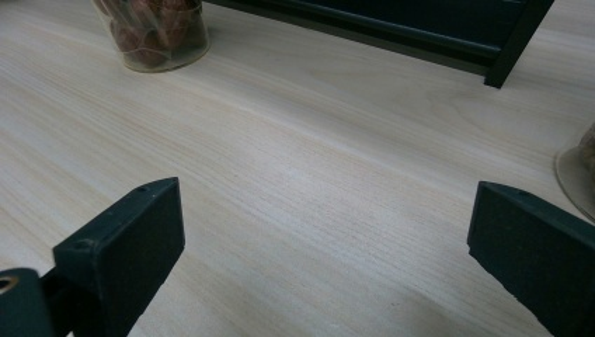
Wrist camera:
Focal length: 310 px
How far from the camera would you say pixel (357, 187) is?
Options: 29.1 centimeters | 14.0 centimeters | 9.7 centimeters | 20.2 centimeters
14.0 centimeters
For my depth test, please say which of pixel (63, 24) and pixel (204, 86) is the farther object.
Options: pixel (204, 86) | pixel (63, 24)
pixel (63, 24)
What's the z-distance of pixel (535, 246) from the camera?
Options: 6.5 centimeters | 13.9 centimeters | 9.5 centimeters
6.5 centimeters
